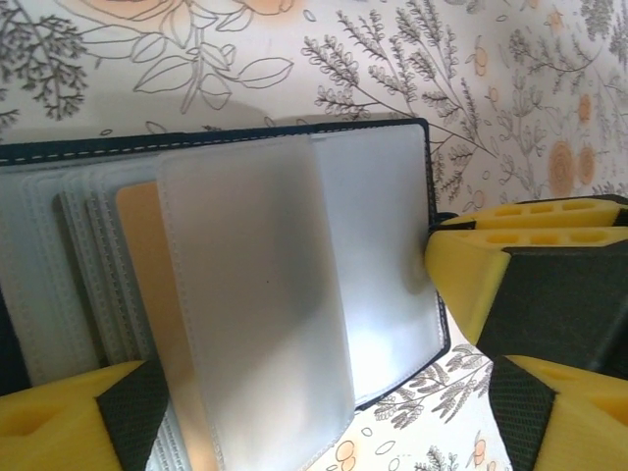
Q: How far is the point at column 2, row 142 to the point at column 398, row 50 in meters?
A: From the point at column 2, row 142 to the point at column 398, row 50 it is 0.134 m.
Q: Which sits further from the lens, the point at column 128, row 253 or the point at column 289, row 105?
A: From the camera's viewpoint, the farther of the point at column 289, row 105 and the point at column 128, row 253 is the point at column 289, row 105.
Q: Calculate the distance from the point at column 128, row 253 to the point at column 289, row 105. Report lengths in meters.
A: A straight line from the point at column 128, row 253 to the point at column 289, row 105 would be 0.069 m long.
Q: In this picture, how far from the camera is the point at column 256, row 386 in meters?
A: The z-distance from the camera to the point at column 256, row 386 is 0.103 m.
